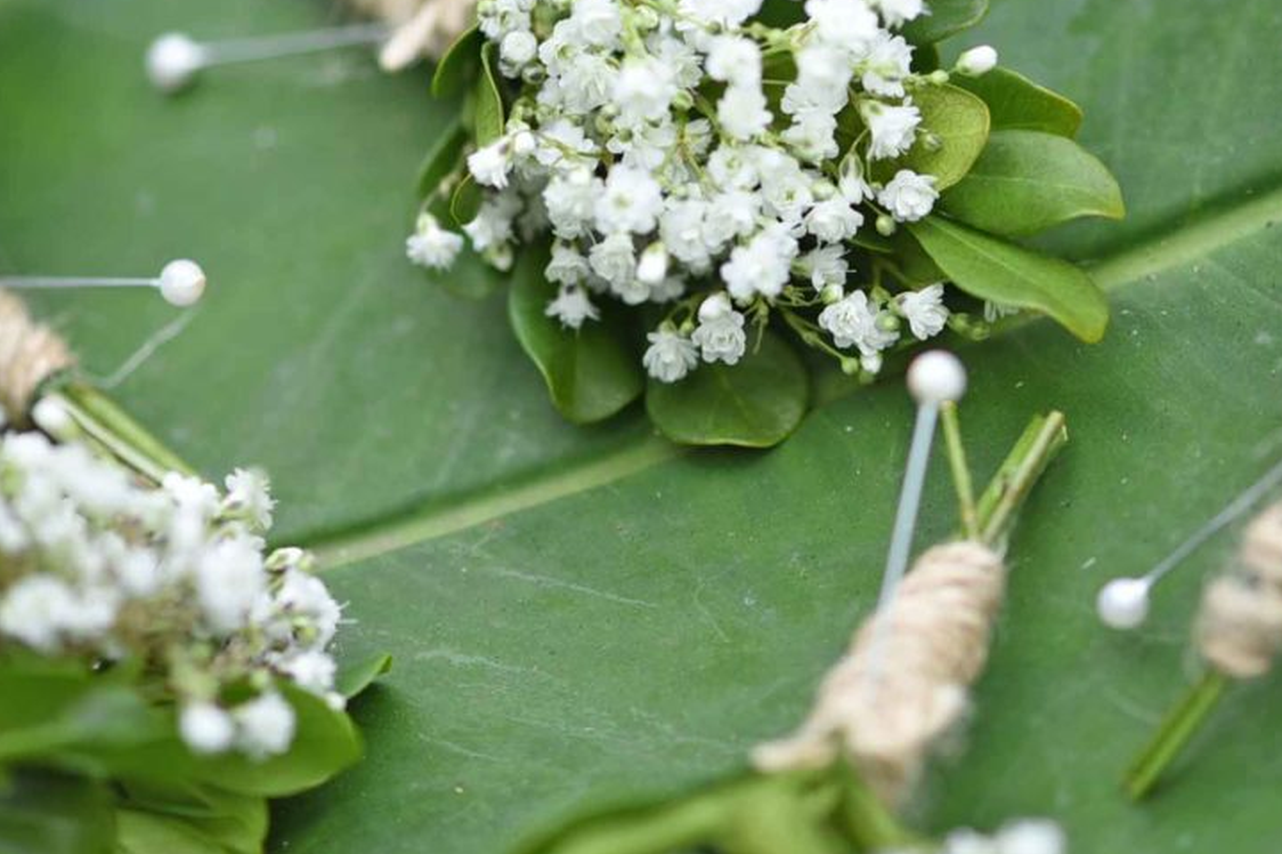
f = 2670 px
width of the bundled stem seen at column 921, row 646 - 10 millimeters
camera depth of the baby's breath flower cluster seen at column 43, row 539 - 226 millimeters
